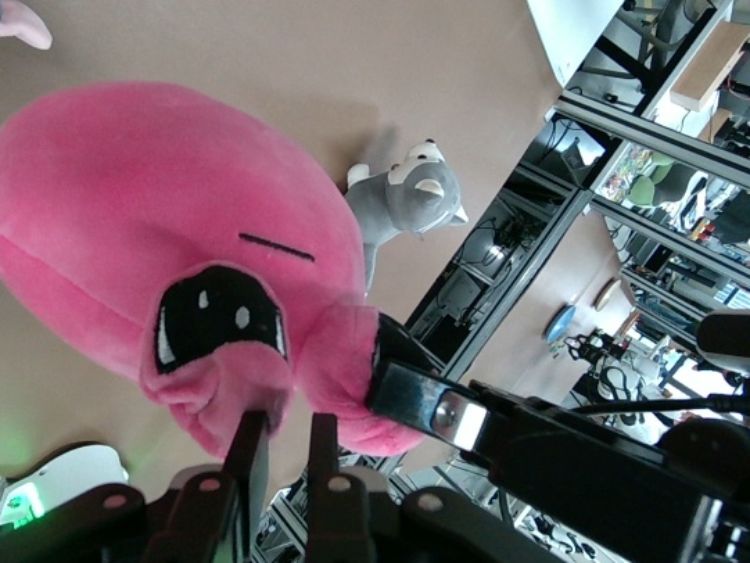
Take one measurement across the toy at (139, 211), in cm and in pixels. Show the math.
True span ≈ 17.0 cm
Edges: (16, 115), (366, 387)
Span in the image = √((366 - 16)² + (387 - 115)²) = 443 px
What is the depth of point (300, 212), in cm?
20.5
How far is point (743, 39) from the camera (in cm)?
156.3
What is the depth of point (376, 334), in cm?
23.0
